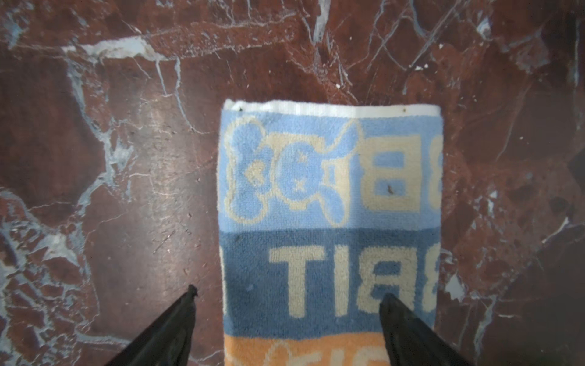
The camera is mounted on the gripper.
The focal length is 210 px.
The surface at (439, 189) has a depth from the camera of 125 millimeters.
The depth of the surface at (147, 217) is 129 millimeters.
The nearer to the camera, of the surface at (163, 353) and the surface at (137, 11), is the surface at (163, 353).
